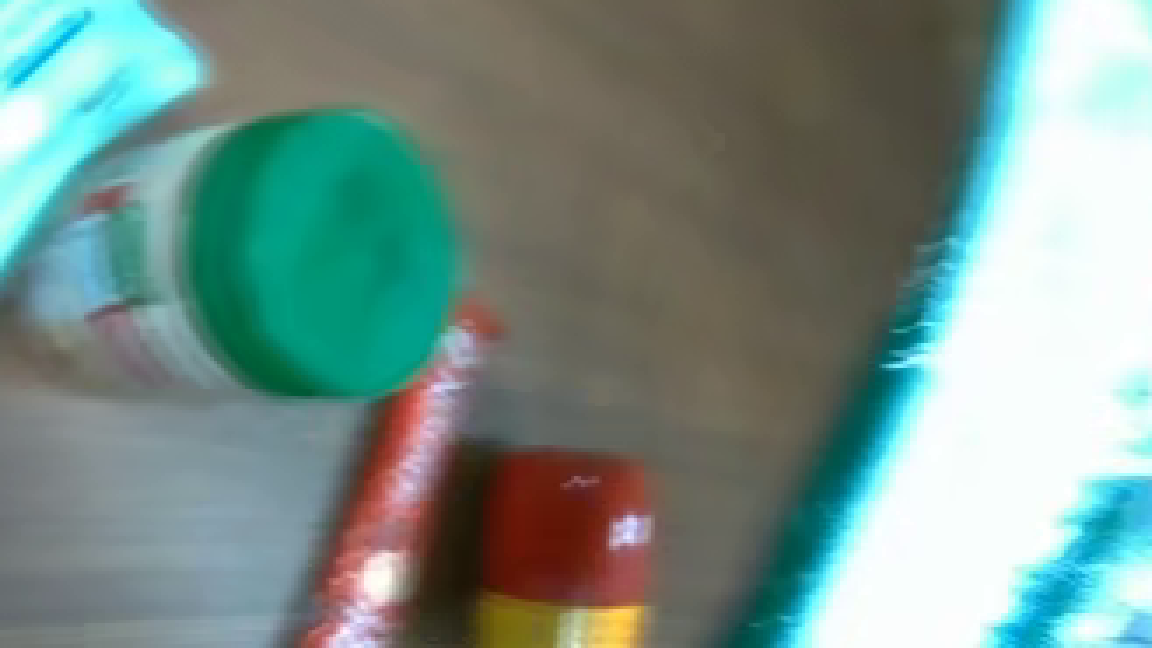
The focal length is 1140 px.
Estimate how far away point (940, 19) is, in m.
0.961
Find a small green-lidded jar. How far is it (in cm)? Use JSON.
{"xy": [243, 271], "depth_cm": 23.1}
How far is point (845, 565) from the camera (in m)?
0.155
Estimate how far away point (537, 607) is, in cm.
38.3
